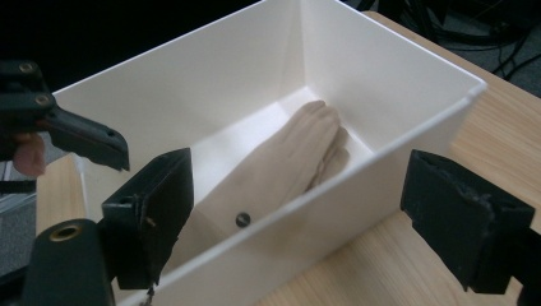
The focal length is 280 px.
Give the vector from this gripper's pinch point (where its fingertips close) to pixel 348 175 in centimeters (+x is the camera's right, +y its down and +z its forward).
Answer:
(3.5, 0.6, 4.0)

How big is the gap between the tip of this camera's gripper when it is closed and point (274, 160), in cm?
20.1

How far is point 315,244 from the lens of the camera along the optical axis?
21.4cm

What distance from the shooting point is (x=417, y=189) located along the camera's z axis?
0.087 m

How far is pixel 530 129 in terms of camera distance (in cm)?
30.8

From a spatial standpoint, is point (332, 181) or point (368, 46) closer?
point (332, 181)

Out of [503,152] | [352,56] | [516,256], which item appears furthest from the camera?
[503,152]

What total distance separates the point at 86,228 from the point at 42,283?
0.014m

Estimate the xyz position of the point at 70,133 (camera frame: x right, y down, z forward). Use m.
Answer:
(-0.096, -0.009, 0.133)

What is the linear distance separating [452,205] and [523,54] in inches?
63.36

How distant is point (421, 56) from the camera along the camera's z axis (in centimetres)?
19.7

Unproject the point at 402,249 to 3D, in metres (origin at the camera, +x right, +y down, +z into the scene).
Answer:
(0.124, 0.090, 0.257)

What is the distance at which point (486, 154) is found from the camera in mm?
298

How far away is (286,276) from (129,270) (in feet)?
0.630

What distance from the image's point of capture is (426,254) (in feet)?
0.827

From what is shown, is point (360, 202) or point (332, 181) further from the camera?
point (360, 202)

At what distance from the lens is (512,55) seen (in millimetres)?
1188

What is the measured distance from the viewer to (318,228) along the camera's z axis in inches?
7.45

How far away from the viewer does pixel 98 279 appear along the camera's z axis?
4.9 cm

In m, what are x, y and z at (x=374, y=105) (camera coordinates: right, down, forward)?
(0.105, -0.048, 0.277)

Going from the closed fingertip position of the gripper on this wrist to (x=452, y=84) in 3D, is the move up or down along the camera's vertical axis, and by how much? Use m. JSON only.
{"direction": "up", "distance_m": 0.052}

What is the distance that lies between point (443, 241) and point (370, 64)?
0.688 feet

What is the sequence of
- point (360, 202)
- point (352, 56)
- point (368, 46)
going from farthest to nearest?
point (352, 56) → point (368, 46) → point (360, 202)

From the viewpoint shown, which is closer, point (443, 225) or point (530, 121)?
point (443, 225)

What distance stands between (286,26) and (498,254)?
0.308 metres

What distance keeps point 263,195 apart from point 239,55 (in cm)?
16.1

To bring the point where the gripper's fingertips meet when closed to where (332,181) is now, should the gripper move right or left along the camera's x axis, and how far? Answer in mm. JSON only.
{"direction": "right", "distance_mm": 25}
